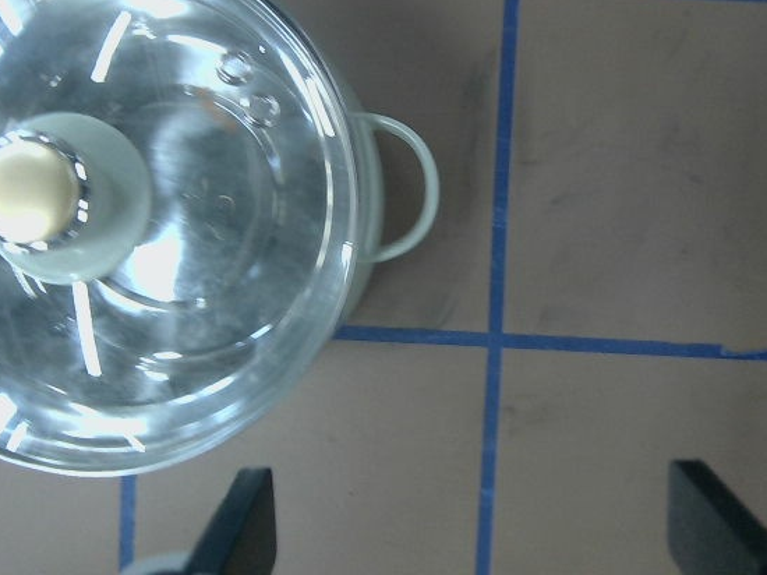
Query: Which image direction, left or right, takes a centred tool toward the beige-gold knob?
A. right B. left
Result: B
Query: A scanner reads this picture one horizontal line at a time, beginning with the top line. Which of the beige-gold knob or the lid does it reach first?
A. the beige-gold knob B. the lid
Result: A
Query: Would the beige-gold knob have to move rightward in the picture to reach its centre?
A. no B. yes
Result: B
Query: Which side of the photo, top or bottom, should a crop start from so that the lid disappears before the beige-gold knob?
A. top B. bottom
Result: B
Query: Trimming one side off the image so that the lid stays in, which side goes, the left or right?
A. right B. left
Result: A
